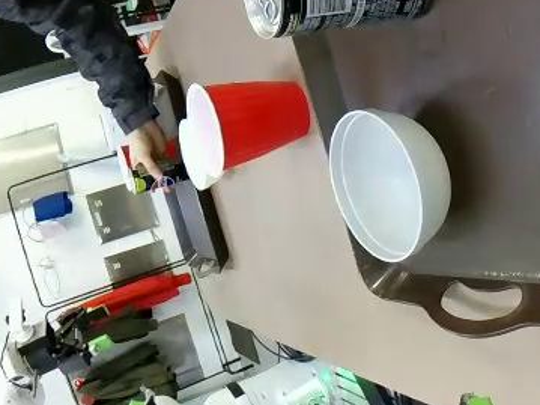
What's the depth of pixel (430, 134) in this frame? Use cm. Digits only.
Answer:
39.1
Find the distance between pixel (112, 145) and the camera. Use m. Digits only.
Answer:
4.324
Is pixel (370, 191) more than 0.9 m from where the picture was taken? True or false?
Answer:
False.
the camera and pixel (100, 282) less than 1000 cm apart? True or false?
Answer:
True.
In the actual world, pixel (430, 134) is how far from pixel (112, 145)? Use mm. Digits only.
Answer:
4197
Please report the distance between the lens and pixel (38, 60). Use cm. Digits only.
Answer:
419.7
